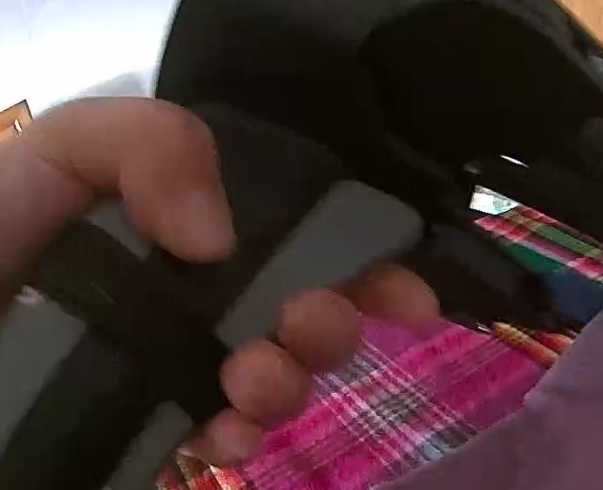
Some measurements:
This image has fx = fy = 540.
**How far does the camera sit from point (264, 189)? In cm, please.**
10.7

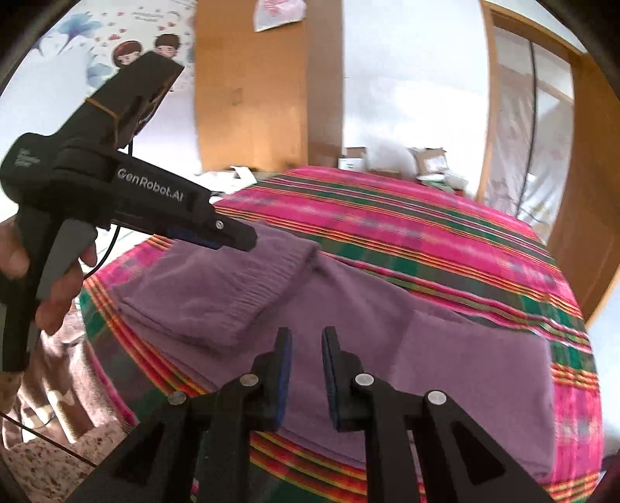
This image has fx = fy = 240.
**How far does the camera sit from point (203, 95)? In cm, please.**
108.1

